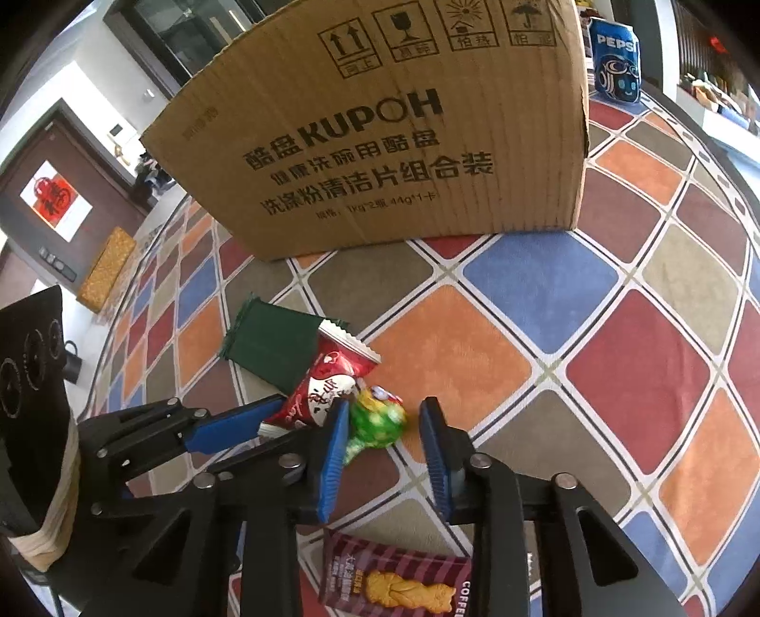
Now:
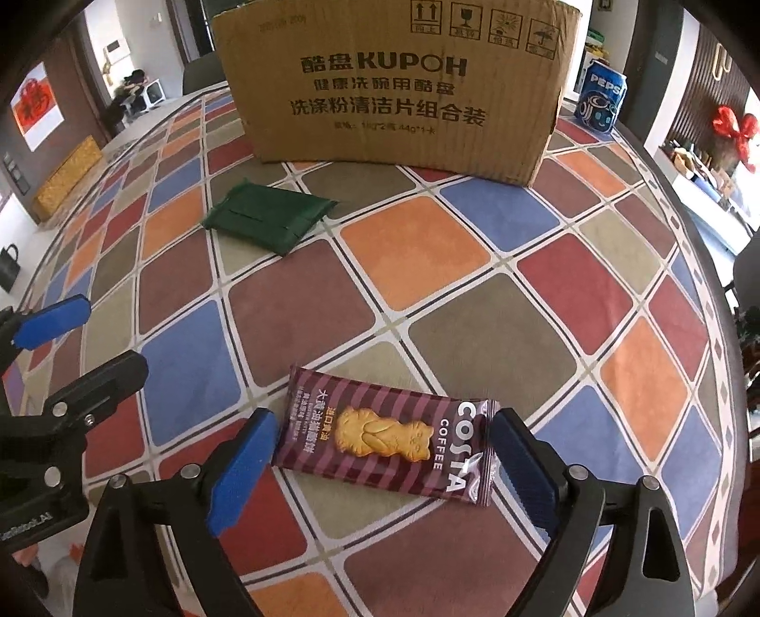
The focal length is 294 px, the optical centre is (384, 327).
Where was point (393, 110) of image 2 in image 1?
[374, 184]
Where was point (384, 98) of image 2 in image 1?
[357, 172]
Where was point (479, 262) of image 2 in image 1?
[518, 380]
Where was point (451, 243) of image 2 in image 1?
[483, 357]
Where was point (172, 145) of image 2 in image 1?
[190, 237]
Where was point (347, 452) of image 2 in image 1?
[377, 603]
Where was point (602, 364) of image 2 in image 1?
[662, 481]
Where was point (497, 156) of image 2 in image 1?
[524, 205]
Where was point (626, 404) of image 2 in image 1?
[683, 518]
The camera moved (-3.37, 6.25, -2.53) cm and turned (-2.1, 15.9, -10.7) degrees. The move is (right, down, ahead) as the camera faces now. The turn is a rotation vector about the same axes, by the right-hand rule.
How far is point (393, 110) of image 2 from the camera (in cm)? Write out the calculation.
Match in image 1: (374, 184)
Lens distortion: too large to triangulate
Estimated depth ~ 15.4 cm
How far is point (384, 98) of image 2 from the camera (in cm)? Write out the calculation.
Match in image 1: (357, 172)
Lens distortion: too large to triangulate
Estimated depth ~ 14.6 cm
